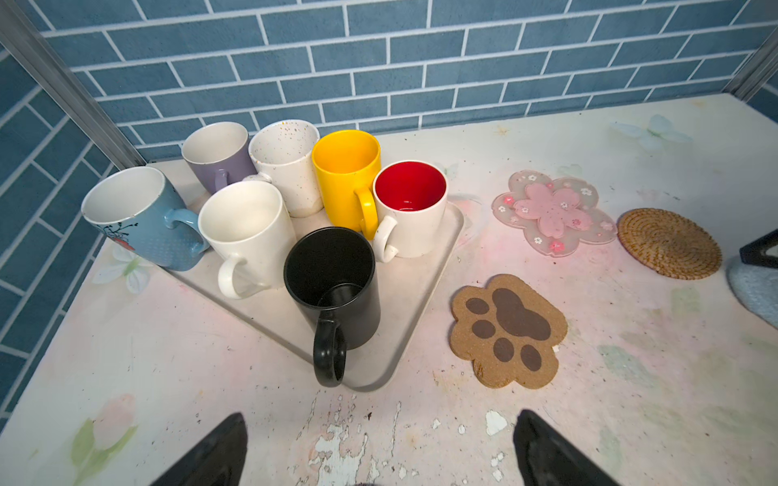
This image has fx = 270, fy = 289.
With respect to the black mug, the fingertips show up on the right side of the frame.
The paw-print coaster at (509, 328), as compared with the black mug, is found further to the right in the image.
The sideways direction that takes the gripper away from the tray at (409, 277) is left.
